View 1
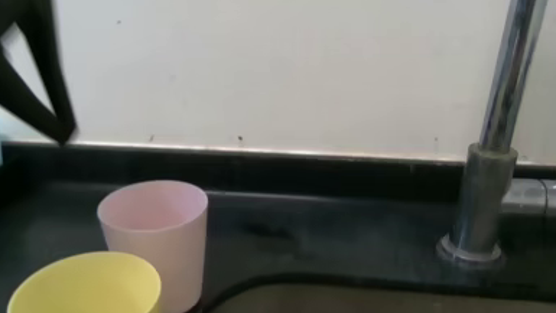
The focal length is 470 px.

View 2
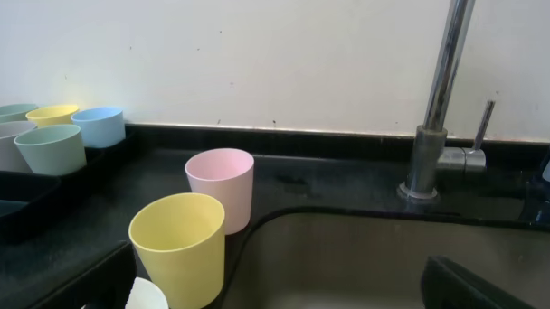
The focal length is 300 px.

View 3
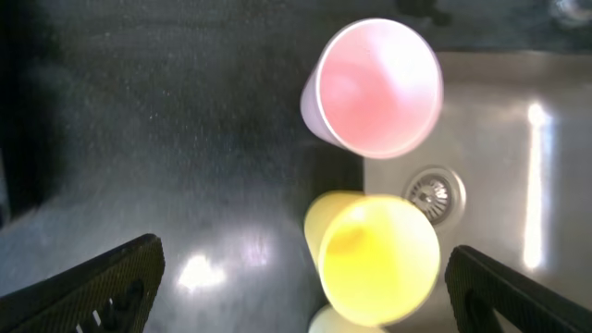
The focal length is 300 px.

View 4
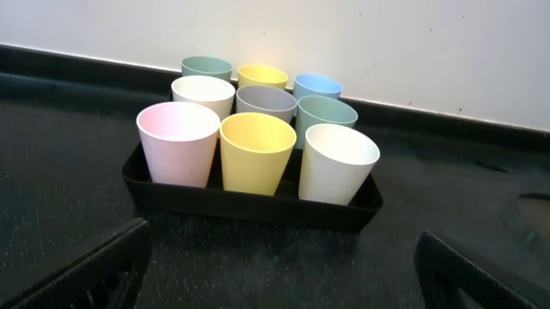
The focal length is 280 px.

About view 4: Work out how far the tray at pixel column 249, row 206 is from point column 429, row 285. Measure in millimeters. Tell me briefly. It comes to 199 mm.
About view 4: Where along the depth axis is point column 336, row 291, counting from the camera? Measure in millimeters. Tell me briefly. Maybe 241 mm.
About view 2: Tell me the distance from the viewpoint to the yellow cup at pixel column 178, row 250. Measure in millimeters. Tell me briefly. 214 mm.
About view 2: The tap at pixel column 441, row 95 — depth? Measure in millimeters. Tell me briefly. Roughly 364 mm.
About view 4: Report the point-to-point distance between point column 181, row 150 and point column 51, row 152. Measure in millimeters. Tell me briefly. 206 mm or so.
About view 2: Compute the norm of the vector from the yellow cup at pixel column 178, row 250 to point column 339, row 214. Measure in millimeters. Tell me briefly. Somewhere around 226 mm.
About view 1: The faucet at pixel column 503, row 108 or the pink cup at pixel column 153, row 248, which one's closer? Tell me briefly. The pink cup, it seems.
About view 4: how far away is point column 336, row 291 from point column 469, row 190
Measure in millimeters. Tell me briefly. About 302 mm.
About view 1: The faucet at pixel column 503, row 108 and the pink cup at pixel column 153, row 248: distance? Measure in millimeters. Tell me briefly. 287 mm or so.
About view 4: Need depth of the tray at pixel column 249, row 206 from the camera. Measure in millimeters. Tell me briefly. Its depth is about 274 mm.
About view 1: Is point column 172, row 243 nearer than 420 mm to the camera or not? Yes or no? Yes.
